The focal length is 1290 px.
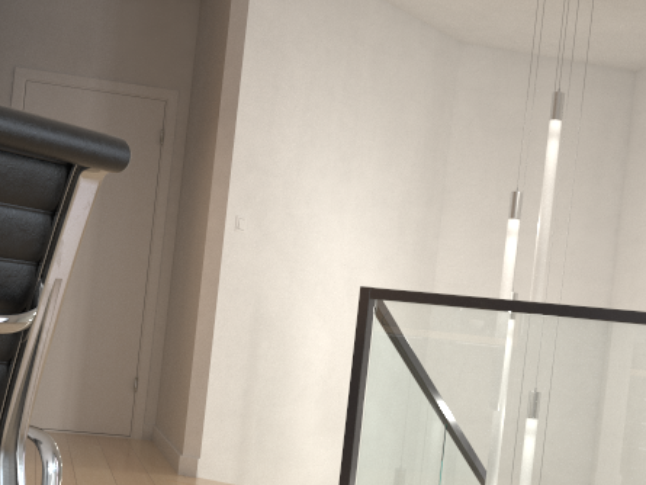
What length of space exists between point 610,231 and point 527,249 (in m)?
0.59

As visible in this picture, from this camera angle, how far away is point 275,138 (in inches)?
263

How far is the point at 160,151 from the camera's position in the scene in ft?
26.0

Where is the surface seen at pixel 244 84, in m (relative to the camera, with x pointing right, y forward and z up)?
(-0.39, 6.43, 0.77)

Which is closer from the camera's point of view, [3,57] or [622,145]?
[3,57]

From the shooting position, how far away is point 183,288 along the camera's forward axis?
7.13 metres

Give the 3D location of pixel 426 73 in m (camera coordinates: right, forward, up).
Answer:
(0.63, 7.98, 1.03)

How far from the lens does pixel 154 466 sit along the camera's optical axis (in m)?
6.52

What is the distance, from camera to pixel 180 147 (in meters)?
7.92

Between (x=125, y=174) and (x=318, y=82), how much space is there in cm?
152

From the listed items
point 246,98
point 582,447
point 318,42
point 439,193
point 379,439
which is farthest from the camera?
point 439,193

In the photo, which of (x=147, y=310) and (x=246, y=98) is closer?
(x=246, y=98)

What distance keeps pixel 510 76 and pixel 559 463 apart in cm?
384

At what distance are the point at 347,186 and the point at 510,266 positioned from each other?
3.98 feet

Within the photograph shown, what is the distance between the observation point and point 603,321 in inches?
200

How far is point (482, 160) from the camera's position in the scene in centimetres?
834

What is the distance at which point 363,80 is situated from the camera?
737cm

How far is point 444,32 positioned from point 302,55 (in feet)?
5.17

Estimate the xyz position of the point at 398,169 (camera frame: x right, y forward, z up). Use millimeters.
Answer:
(453, 7764, 436)

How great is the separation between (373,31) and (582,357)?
2947 mm

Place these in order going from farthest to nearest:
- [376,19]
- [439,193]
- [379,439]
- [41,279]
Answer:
1. [439,193]
2. [376,19]
3. [379,439]
4. [41,279]

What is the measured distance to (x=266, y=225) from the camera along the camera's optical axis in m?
6.65

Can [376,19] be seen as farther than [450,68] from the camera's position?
No
